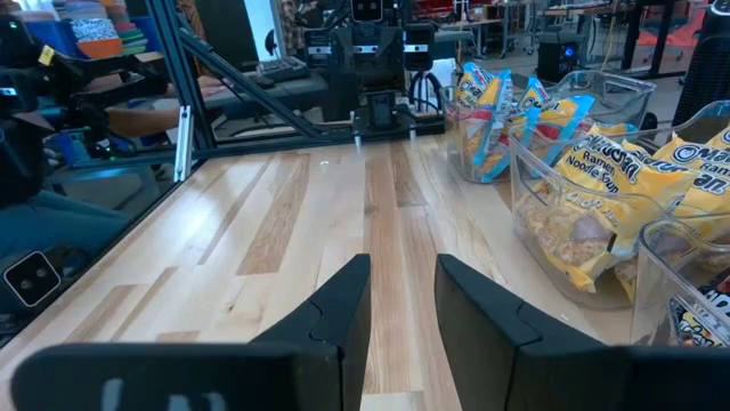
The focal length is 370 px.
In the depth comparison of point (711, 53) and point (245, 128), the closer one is point (245, 128).
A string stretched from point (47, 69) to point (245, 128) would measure 43.1 cm.
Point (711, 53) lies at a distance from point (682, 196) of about 142.9 cm.
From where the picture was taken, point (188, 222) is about 55.6 cm away.
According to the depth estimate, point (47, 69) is 80.5 cm from the camera.
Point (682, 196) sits 28.3 cm from the camera.
